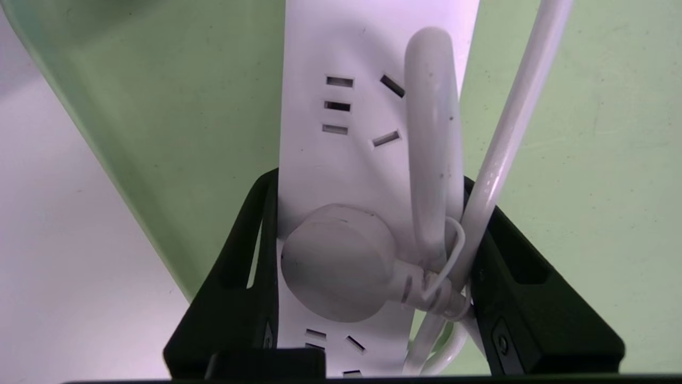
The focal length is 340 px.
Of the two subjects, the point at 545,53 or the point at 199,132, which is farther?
the point at 199,132

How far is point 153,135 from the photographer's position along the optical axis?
0.449 feet

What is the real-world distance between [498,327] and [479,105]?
7.4 centimetres

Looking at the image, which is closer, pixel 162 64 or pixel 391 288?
pixel 391 288

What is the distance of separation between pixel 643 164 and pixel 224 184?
157mm

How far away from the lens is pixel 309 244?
0.333ft

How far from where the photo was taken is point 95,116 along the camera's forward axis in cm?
13.5

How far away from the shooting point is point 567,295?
7.8 cm

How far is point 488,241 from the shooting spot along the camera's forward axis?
0.094m

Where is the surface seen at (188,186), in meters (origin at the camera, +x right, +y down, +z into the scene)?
(-0.063, -0.003, 0.143)

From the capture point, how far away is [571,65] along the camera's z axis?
113 mm

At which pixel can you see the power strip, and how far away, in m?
(341, 133), 0.103 m

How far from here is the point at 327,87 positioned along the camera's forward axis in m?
0.099

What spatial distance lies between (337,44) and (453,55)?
0.031 metres

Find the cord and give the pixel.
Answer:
[505,138]

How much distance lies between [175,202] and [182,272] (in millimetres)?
32

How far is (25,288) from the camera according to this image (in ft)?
0.577

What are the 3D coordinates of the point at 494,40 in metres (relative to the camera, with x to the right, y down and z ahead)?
(0.051, -0.051, 0.113)

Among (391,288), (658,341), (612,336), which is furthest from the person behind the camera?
(658,341)
